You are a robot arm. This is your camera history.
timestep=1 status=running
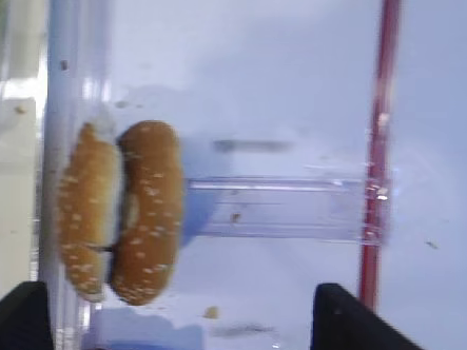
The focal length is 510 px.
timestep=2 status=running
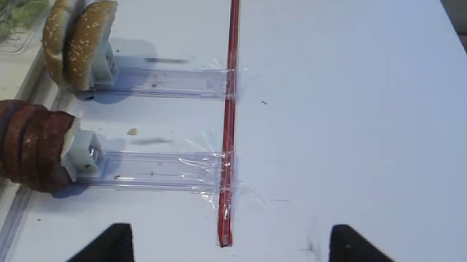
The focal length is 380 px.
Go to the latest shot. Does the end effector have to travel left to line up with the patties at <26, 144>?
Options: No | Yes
Yes
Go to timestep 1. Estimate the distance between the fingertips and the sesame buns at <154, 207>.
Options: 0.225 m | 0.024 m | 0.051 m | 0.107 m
0.107 m
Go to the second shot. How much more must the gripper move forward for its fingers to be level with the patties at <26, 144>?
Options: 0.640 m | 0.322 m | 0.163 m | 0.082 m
0.163 m
